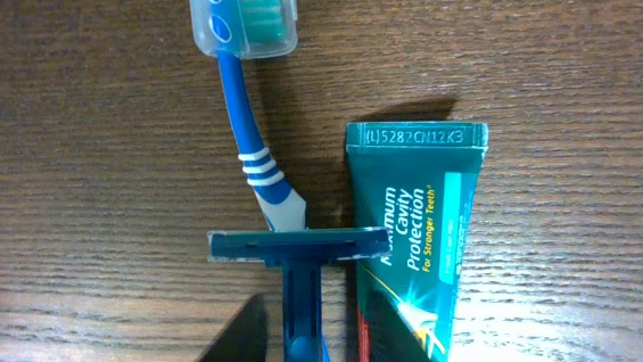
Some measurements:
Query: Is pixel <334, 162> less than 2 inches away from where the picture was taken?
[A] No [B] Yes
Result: A
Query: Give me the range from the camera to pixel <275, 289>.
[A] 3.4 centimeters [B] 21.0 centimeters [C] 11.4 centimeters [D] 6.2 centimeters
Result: C
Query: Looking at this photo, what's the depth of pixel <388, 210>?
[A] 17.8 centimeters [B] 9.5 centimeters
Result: B
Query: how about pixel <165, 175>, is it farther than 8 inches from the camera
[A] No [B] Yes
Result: A
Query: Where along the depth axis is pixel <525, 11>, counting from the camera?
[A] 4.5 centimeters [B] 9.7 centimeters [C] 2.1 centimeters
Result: B
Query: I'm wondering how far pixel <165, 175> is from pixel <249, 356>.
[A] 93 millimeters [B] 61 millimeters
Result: B
